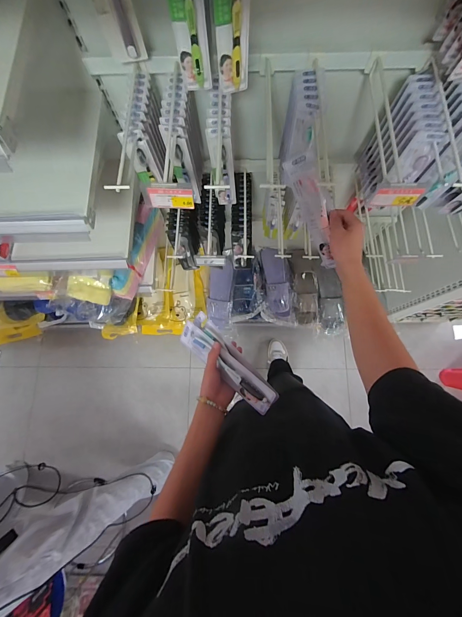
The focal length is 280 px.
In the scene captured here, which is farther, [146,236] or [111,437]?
[111,437]

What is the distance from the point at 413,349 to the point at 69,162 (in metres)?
1.77

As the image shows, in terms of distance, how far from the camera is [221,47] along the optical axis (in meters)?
0.38

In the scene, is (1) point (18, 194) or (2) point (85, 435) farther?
(2) point (85, 435)

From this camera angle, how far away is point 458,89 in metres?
0.51

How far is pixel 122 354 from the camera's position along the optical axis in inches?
58.47

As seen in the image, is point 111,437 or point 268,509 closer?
point 268,509

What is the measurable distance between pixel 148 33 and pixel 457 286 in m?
1.01

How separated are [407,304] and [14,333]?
175.1 cm

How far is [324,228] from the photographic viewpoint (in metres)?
0.54

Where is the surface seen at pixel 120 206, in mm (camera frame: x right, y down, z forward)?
(-298, -273, 752)

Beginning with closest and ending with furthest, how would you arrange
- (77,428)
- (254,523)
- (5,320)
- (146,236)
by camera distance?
(254,523) → (146,236) → (5,320) → (77,428)

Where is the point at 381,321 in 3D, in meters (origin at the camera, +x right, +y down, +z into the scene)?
(0.233, 0.020, 0.431)

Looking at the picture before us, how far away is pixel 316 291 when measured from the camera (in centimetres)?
132.4

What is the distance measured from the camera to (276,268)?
4.325 feet

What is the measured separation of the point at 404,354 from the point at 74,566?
3.992 ft

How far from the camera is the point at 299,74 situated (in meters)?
0.53

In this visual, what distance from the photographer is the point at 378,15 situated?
19.07 inches

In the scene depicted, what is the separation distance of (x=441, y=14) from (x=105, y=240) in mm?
810

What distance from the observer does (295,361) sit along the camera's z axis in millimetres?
1456

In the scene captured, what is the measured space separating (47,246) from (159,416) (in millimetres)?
1047

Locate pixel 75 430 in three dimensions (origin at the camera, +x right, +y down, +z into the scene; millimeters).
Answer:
(-804, 630, 1447)

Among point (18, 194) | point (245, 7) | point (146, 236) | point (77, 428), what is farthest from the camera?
point (77, 428)
